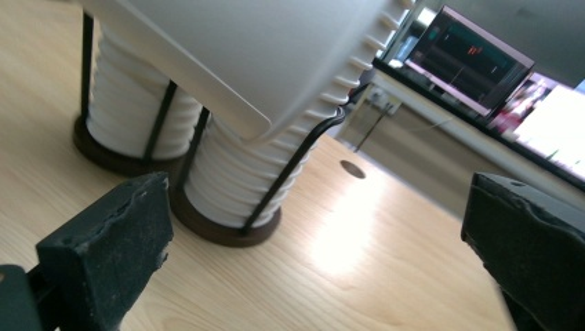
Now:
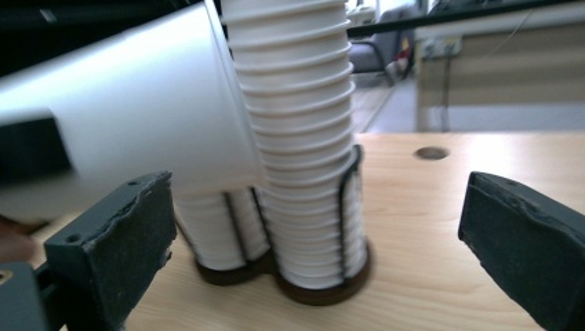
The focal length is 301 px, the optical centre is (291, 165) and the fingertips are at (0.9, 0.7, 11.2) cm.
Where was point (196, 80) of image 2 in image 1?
out of view
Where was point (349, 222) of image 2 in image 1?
[285, 186]
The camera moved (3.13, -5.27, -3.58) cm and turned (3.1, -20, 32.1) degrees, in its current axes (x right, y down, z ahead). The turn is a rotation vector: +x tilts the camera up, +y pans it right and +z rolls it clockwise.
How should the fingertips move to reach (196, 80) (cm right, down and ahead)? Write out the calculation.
Same point in image 1: out of view, so can't triangulate
Depth: about 10.8 cm
Right of the camera = (x - centre x) * depth / focal length = (196 - 291) * 10.8 / 301 = -3.4 cm
Down from the camera = (y - centre y) * depth / focal length = (80 - 165) * 10.8 / 301 = -3.0 cm
Offset = (right, down, depth) - fingertips = (-3.4, -3.0, 10.8) - (0.9, 0.7, 11.2) = (-4.3, -3.7, -0.4) cm
Would closing now pinch that exact spot? no
